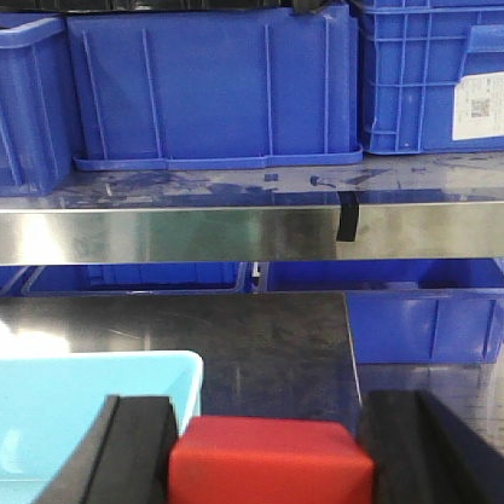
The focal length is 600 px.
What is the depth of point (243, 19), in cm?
65.9
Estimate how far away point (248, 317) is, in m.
0.589
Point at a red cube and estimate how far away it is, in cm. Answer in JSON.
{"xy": [271, 494], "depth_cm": 9.5}
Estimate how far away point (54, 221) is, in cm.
57.7
